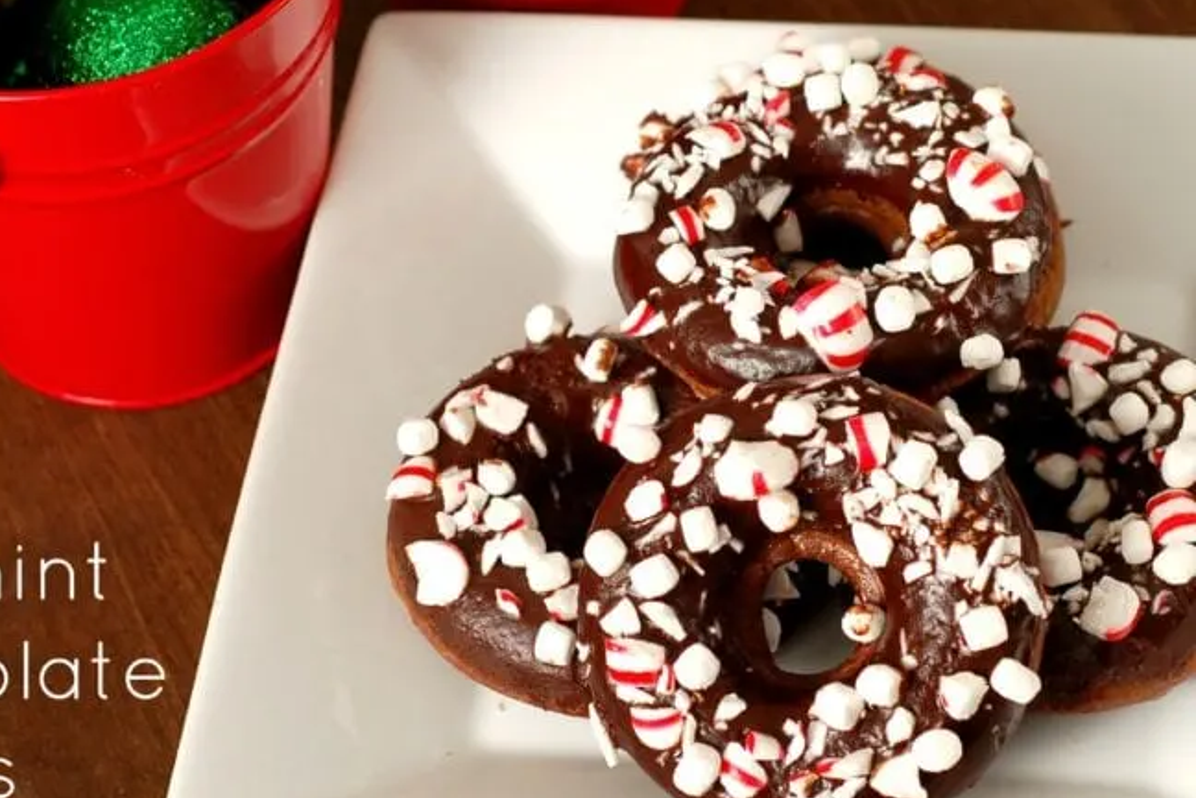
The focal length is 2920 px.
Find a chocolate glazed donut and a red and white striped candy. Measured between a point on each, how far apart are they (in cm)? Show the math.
Chocolate glazed donut: pixel (897, 617), depth: about 53.3 cm
Red and white striped candy: pixel (835, 324), depth: about 55.6 cm
Gap across the image: about 5.4 cm
Depth gap = 55.6 - 53.3 = 2.3 cm
Distance = sqrt(gap across the image^2 + depth gap^2) = sqrt(5.4^2 + 2.3^2) = 5.9 cm
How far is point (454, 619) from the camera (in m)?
0.56
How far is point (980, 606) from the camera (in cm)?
52.3
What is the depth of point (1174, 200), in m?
0.63
